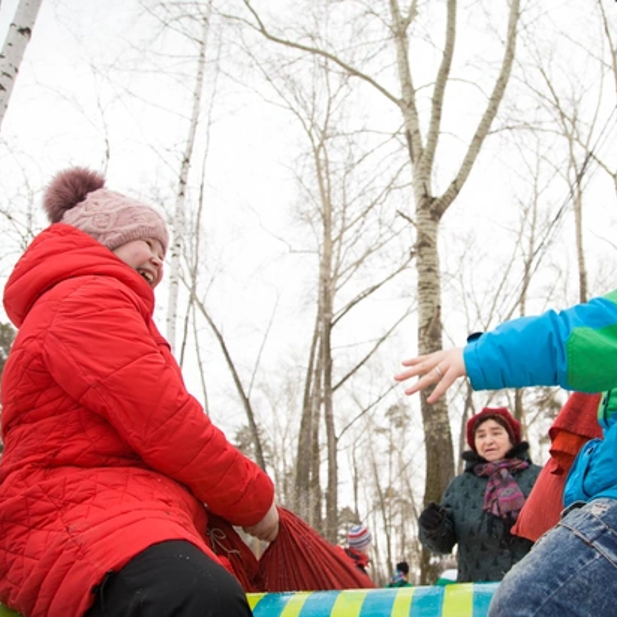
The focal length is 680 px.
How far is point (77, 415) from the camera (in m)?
1.41
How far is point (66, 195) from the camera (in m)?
1.84
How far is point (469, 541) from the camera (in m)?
2.84
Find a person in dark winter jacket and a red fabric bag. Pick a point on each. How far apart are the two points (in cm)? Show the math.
Person in dark winter jacket: at (484, 500), depth ~ 285.2 cm
Red fabric bag: at (559, 464), depth ~ 166.9 cm
Offset in the image plane ~ 39.1 cm
Depth offset = 285.2 - 166.9 = 118.3 cm
Total distance = sqrt(offset in the image plane**2 + depth offset**2) = sqrt(39.1**2 + 118.3**2) = 124.6 cm
